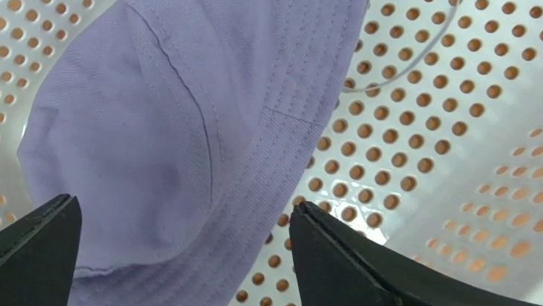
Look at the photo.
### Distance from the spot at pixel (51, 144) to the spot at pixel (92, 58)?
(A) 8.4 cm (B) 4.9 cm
B

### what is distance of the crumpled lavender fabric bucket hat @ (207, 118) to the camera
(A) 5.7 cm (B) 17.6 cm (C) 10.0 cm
B

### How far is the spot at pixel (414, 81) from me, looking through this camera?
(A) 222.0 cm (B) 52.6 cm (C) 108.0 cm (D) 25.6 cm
D

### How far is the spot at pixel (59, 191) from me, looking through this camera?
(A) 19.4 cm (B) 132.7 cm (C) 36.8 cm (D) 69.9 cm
A

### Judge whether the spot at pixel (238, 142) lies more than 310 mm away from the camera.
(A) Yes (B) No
B

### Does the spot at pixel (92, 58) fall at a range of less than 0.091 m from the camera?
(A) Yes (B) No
B

